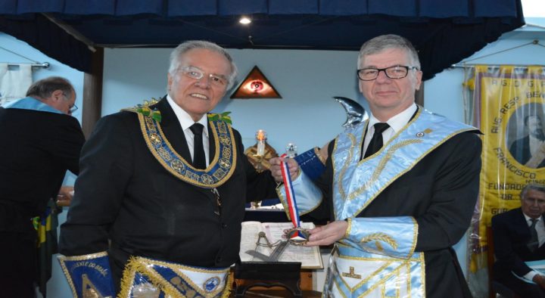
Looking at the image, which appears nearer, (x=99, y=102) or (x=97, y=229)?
(x=97, y=229)

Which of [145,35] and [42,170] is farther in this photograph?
[145,35]

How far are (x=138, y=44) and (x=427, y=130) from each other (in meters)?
4.05

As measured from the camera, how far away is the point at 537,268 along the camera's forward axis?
14.8 ft

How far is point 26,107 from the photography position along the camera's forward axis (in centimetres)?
304

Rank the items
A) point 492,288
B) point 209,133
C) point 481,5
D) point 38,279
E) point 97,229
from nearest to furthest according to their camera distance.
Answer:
point 97,229 → point 209,133 → point 481,5 → point 38,279 → point 492,288

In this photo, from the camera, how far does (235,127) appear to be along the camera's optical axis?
544 cm

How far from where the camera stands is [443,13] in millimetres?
2996

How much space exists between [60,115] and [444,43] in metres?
2.84

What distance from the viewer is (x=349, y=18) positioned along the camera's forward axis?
10.5 feet

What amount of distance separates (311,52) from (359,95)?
67 centimetres

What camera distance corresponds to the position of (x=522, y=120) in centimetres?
532

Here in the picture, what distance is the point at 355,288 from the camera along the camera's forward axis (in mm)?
1869

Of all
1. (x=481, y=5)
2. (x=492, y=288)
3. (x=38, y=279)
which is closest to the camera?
(x=481, y=5)

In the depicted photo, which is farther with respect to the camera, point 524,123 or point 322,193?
point 524,123

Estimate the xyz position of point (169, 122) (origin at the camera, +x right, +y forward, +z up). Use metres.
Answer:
(-0.38, 1.94, 0.10)

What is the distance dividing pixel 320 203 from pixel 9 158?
178cm

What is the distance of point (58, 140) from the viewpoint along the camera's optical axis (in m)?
2.96

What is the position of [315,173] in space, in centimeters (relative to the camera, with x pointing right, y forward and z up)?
(18, 226, -11)

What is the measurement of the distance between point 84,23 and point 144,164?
3182mm

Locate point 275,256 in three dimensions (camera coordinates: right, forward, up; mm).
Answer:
(20, 3068, -628)

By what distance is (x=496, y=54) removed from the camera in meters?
5.54

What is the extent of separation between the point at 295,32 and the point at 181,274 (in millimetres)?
3430
